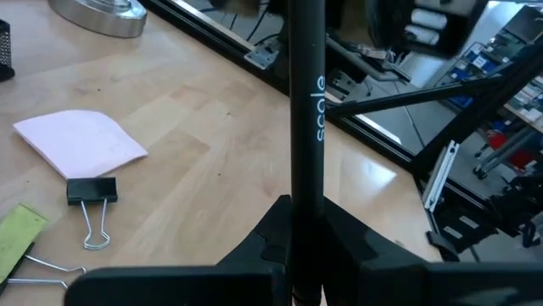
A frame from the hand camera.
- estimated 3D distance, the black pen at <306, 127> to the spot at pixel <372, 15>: 0.086 meters
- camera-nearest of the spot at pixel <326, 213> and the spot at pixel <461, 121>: The spot at pixel <326, 213>
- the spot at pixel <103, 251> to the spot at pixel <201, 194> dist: 0.100 meters
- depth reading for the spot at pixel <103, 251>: 0.194 meters
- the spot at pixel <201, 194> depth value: 0.275 meters
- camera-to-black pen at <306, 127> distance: 0.081 meters
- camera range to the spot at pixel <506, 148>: 3.608 meters
